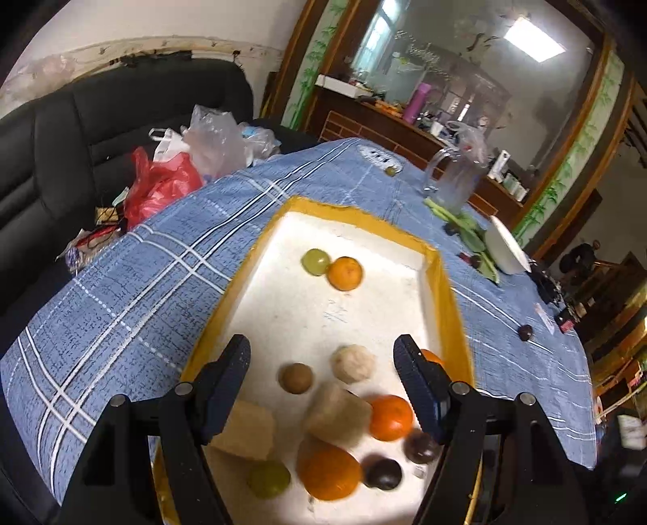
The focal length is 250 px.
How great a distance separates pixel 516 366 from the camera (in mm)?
257

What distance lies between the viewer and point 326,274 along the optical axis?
0.238m

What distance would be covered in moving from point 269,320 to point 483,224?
0.595m

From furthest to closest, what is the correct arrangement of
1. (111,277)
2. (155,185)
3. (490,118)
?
(490,118), (155,185), (111,277)

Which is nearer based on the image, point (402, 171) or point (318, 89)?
point (402, 171)

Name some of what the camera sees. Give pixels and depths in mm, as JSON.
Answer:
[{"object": "yellow-rimmed white foam tray", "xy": [443, 279], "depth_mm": 250}]

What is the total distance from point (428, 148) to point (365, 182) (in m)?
0.790

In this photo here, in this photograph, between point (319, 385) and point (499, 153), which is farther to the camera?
point (499, 153)

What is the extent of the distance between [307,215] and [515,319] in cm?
38.6

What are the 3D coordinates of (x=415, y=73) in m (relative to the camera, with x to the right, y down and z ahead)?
(0.481, -1.030, 0.915)

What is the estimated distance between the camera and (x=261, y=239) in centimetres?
19.6

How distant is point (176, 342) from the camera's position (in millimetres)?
144

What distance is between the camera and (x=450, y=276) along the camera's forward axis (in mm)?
329

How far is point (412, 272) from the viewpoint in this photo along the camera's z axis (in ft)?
0.926

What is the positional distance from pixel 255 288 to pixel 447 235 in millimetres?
380

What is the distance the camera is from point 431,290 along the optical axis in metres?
0.262

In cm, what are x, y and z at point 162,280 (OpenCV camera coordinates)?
(-12.3, 0.6, 16.3)

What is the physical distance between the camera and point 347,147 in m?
0.533
